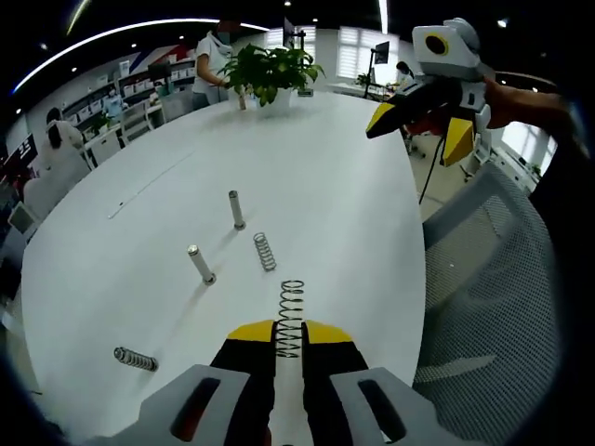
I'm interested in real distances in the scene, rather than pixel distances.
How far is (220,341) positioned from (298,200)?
0.771 feet

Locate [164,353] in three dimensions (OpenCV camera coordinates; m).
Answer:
(-0.136, 0.130, 0.146)

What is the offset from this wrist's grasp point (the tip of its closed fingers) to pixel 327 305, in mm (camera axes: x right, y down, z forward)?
(34, 19, 80)

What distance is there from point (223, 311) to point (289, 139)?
0.472 m

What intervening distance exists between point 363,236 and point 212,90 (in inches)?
59.32

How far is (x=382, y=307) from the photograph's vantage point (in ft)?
0.626

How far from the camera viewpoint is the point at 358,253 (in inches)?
9.57

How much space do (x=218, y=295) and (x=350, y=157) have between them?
1.343 feet

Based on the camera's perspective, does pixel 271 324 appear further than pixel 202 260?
No

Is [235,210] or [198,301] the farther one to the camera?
[235,210]

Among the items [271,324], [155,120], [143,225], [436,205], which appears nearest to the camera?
[271,324]

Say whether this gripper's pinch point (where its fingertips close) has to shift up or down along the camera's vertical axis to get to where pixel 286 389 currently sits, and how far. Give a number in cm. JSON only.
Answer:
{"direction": "down", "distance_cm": 8.4}

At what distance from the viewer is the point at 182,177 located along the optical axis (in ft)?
1.229

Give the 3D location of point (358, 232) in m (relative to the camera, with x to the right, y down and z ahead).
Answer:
(0.093, 0.001, 0.267)

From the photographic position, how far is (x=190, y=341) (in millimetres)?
161

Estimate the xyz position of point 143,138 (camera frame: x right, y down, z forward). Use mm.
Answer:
(-739, -462, 686)

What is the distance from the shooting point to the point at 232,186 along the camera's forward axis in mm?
344

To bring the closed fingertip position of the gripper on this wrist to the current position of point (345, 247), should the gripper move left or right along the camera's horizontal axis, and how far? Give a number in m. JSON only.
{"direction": "right", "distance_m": 0.066}

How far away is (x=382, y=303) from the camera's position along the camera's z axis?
19.4 centimetres

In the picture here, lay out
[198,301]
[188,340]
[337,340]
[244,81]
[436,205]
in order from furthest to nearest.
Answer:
[436,205], [244,81], [198,301], [188,340], [337,340]

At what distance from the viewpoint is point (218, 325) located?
176 millimetres

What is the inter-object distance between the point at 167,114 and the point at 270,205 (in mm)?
2561

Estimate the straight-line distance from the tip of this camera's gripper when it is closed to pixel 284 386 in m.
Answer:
0.085

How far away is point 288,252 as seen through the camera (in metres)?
0.244

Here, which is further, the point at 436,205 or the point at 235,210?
the point at 436,205

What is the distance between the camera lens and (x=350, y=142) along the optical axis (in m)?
0.511

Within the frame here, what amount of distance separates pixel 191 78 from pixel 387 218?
19.570ft
